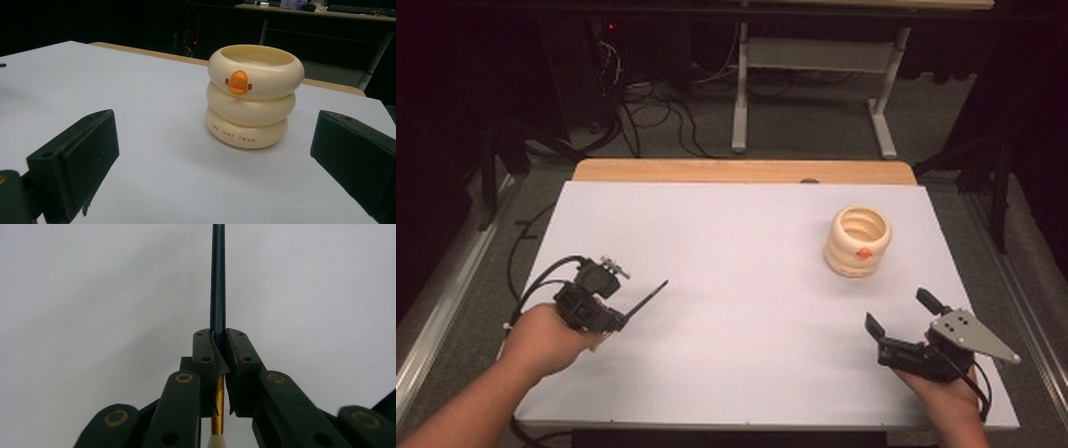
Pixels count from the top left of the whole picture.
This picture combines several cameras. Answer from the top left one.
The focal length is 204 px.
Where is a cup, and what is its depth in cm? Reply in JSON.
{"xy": [254, 93], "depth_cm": 19.1}
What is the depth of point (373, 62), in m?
1.306
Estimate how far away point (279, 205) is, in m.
0.177
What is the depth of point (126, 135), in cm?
25.4
